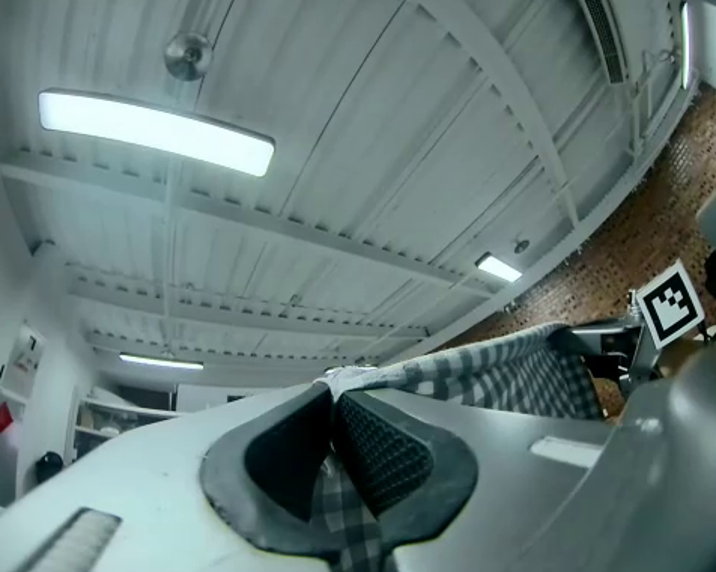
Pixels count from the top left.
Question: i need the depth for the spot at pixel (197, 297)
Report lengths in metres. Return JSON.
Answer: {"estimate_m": 2.056}

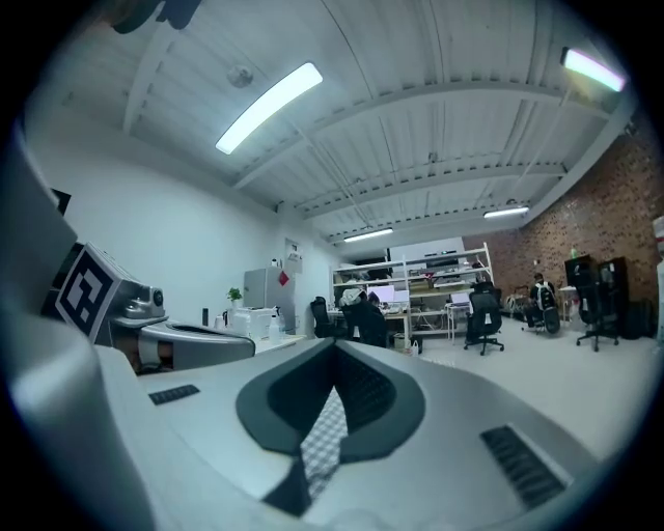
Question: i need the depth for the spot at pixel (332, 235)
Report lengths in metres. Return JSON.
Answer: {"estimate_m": 4.516}

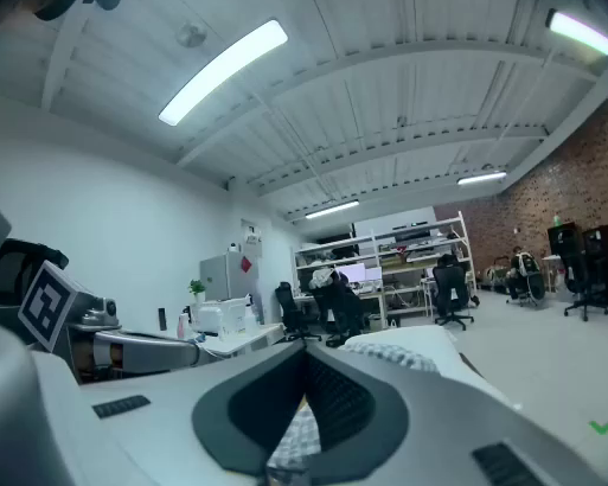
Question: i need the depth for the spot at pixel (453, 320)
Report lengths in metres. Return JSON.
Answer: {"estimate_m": 2.230}

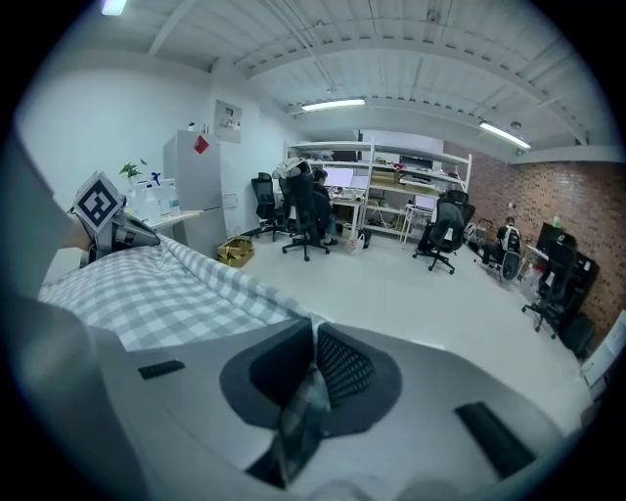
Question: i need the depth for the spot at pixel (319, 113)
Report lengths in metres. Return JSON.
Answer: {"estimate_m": 2.817}

